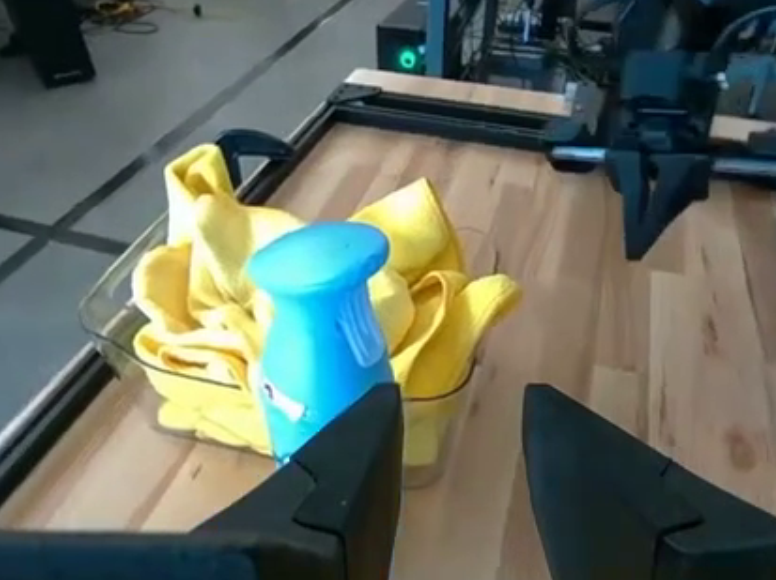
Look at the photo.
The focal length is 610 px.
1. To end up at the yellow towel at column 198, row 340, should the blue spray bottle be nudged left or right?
left
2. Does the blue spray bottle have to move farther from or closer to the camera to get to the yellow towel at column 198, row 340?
farther
